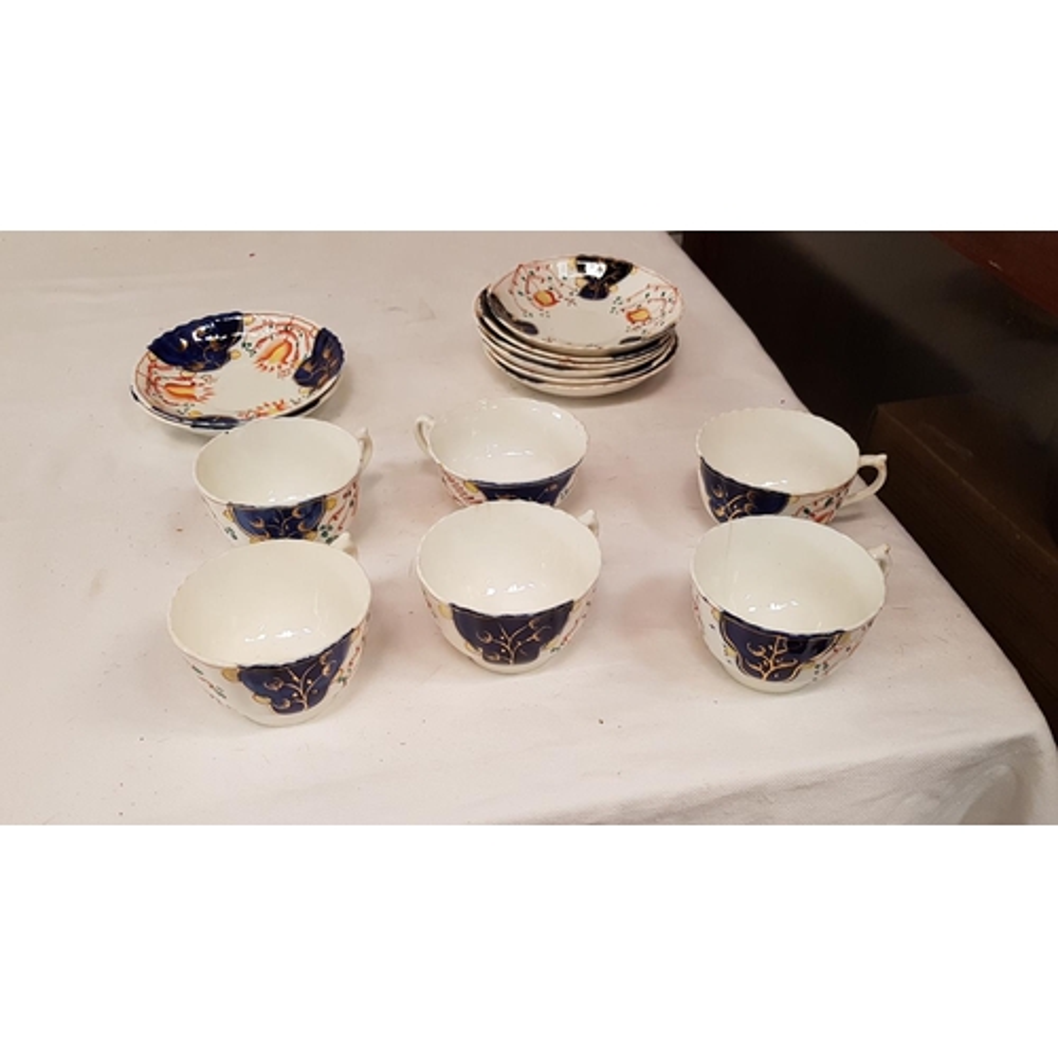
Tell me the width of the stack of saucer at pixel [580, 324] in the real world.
About 0.117 m.
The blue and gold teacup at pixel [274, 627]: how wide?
About 0.091 m.
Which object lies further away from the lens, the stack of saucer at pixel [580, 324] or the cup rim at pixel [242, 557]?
The stack of saucer.
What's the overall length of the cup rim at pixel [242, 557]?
About 0.098 m.
